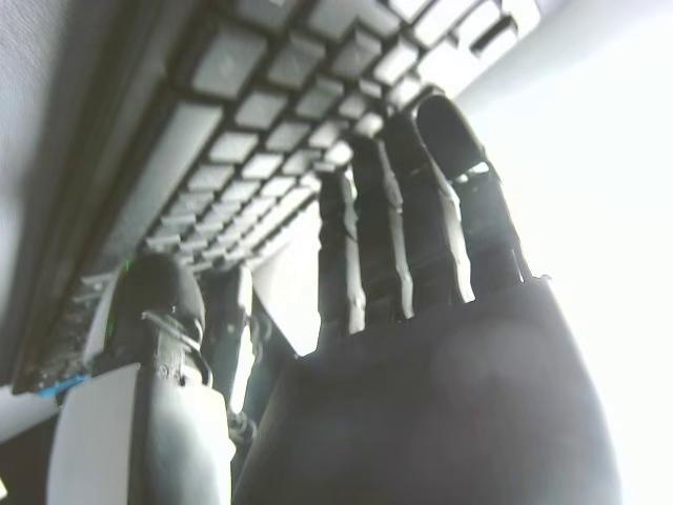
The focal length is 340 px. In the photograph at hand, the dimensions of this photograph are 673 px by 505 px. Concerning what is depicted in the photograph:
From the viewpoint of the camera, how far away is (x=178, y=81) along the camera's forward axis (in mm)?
91
